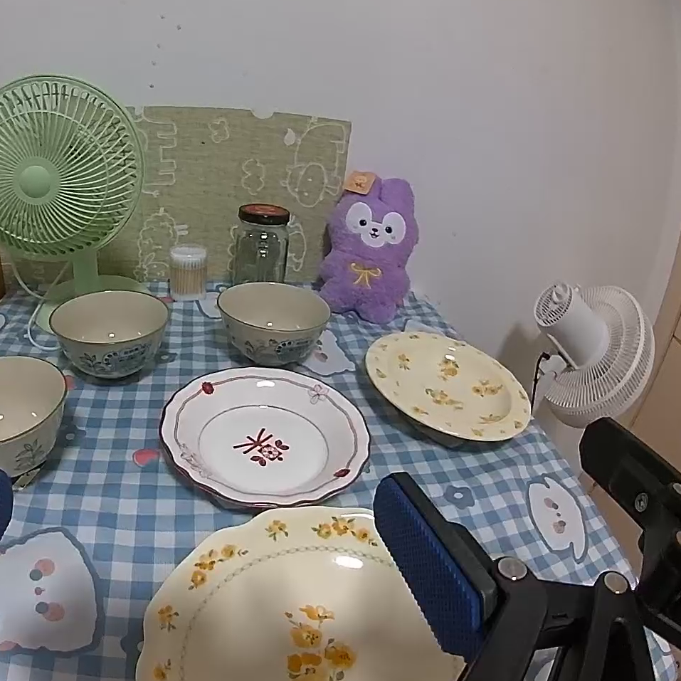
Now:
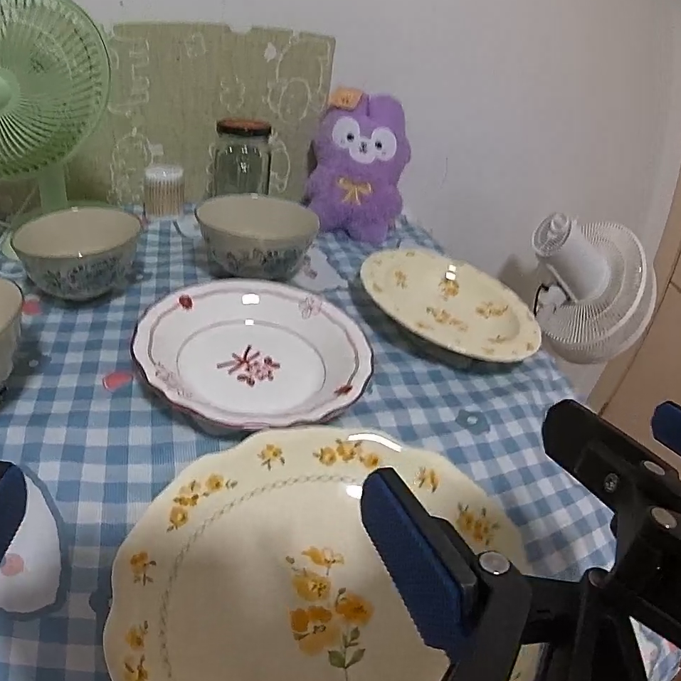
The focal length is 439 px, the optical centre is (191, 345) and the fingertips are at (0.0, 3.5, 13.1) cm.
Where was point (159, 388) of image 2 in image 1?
[183, 468]
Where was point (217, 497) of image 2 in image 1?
[230, 562]
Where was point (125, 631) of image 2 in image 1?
[153, 667]
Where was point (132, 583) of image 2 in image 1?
[159, 630]
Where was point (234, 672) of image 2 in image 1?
out of view
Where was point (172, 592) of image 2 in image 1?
[190, 637]
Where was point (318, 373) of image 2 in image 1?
[322, 455]
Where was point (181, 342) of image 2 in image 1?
[203, 425]
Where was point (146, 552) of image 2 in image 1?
[171, 606]
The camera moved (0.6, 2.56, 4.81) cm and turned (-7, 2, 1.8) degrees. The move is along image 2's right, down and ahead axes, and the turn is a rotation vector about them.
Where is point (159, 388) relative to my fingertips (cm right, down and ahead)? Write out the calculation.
In image 1: (183, 468)
Lens distortion: too large to triangulate
Depth ≈ 27.5 cm
Right of the camera = (x - centre x) × depth / focal length = (159 - 191) × 27.5 / 439 = -2.0 cm
Down from the camera = (y - centre y) × depth / focal length = (388 - 345) × 27.5 / 439 = 2.7 cm
Offset = (right, down, depth) - fingertips = (-2.0, 2.7, 27.5) - (0.0, 3.5, 13.1) = (-2.0, -0.8, 14.4) cm
Would closing now pinch that exact spot? no
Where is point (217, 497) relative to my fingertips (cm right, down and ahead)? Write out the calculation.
In image 1: (230, 562)
Lens distortion: too large to triangulate
Depth ≈ 22.2 cm
Right of the camera ≈ 1.4 cm
Down from the camera ≈ 8.0 cm
Offset = (right, down, depth) - fingertips = (1.4, 8.0, 22.2) - (0.0, 3.5, 13.1) = (1.4, 4.5, 9.1) cm
Would closing now pinch that exact spot? no
